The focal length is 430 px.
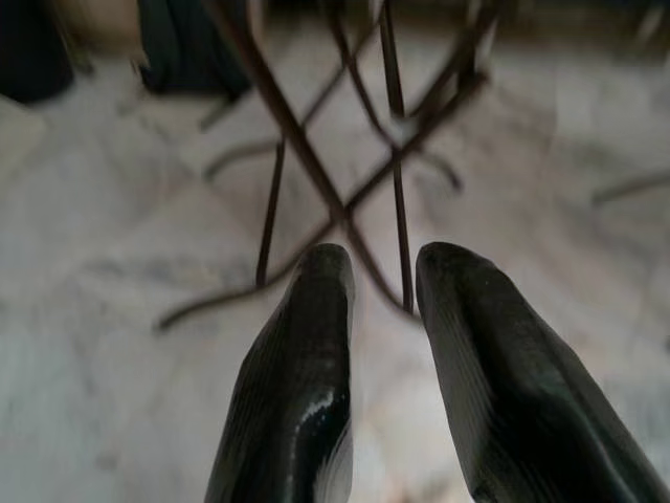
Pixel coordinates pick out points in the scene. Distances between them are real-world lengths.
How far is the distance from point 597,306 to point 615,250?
18.2 cm

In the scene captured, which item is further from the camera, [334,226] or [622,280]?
[622,280]

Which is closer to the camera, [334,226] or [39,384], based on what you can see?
[334,226]

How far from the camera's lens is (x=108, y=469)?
0.65 meters

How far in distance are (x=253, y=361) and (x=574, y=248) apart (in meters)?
1.05

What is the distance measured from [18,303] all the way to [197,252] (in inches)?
13.74

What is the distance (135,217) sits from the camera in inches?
36.32

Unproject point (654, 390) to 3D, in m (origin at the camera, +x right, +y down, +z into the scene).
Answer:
(0.592, 0.268, 0.779)

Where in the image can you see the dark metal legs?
(335, 178)

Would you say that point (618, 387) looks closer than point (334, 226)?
No

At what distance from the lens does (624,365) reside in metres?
0.80

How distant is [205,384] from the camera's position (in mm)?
745

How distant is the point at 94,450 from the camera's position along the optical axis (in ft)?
2.20

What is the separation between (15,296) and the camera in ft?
2.70

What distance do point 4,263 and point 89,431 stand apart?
0.41 metres

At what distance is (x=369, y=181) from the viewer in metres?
0.52

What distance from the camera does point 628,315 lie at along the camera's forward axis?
85.8 cm

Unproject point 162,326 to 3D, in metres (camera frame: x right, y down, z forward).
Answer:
(-0.324, 0.152, 0.792)
